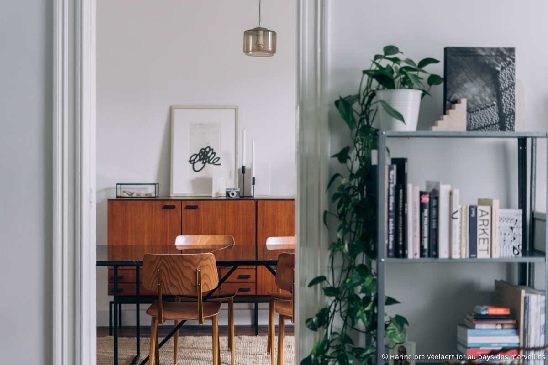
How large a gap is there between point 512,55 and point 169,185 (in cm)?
325

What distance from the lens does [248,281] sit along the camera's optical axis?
12.3 feet

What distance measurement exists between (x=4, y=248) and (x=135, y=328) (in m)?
2.51

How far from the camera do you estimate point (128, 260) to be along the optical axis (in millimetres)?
2607

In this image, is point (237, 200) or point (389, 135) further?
point (237, 200)

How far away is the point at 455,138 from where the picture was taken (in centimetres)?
164

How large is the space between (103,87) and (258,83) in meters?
1.52

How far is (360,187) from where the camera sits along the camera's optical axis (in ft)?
4.88

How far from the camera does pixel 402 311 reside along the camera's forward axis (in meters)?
1.65

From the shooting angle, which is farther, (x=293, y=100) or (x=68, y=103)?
(x=293, y=100)

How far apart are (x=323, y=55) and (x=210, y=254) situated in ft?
4.78

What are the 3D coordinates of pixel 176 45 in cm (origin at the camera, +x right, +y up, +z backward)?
(-96, 134, -407)

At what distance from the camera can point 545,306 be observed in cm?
146

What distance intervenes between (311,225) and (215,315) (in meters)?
1.48

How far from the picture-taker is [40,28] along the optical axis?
1660 millimetres

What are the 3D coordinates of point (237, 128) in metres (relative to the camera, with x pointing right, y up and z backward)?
(-0.36, 0.53, -4.10)

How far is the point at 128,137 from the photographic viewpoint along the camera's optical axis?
4090mm

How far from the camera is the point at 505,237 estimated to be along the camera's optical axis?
1.47 metres

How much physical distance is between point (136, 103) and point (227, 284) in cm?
197

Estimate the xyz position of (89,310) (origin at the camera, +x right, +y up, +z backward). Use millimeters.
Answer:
(-760, -525, -1707)

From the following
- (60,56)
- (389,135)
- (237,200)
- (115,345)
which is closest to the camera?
(389,135)

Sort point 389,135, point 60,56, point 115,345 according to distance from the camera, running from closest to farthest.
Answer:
point 389,135 < point 60,56 < point 115,345

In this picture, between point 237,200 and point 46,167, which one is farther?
point 237,200
